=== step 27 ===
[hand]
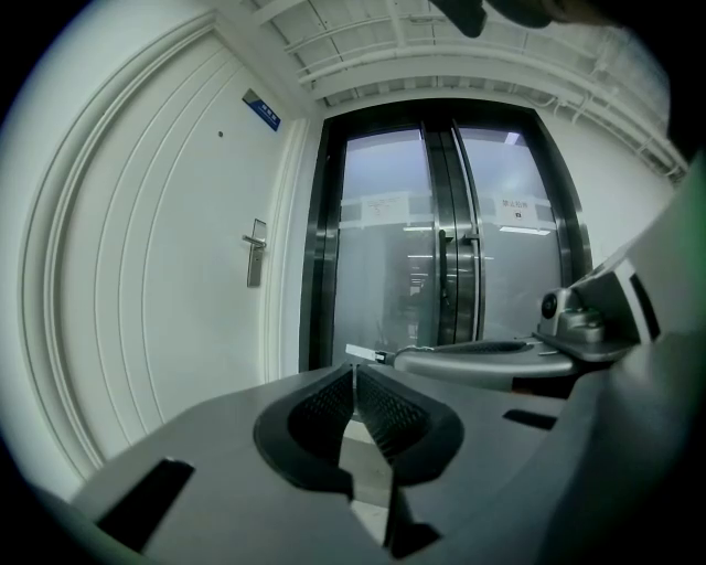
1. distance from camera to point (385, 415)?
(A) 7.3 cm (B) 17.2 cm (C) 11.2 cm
A
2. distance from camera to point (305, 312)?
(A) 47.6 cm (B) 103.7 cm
B
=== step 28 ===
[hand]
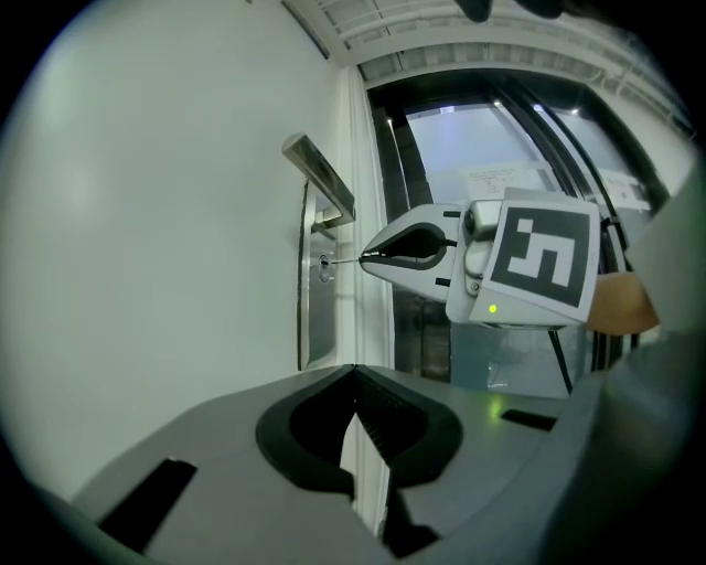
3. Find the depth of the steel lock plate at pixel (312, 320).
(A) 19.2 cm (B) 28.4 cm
A
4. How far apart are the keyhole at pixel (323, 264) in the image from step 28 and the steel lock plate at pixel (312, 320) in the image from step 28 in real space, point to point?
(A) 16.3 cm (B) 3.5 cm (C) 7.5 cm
C
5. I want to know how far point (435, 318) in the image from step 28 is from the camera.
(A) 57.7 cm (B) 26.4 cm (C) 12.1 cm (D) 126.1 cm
A
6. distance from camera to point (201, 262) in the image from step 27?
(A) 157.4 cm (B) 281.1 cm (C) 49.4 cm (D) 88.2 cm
C
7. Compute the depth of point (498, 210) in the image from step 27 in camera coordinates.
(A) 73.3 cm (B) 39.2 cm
A
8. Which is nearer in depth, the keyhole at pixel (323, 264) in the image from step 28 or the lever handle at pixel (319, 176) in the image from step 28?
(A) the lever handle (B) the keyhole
A
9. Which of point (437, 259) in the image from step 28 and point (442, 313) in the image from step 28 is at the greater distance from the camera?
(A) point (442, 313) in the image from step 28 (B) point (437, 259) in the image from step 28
A
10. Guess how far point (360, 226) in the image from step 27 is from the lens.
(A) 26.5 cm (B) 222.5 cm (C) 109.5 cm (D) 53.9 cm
C
